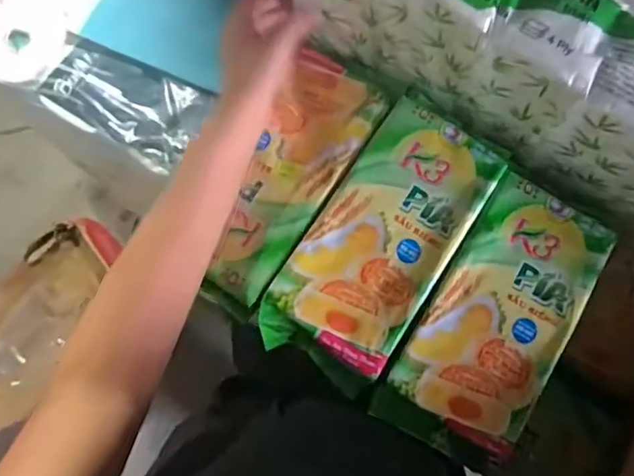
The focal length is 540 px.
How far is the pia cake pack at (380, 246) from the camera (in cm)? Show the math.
Opposite edges: (421, 99), (268, 349)
Real size ≈ 24.3 cm
Apparent size = √((421 − 268)² + (349 − 99)²) = 293 px
Distance = focal length × real size / apparent size = 540 × 24.3 / 293 = 44.8 cm
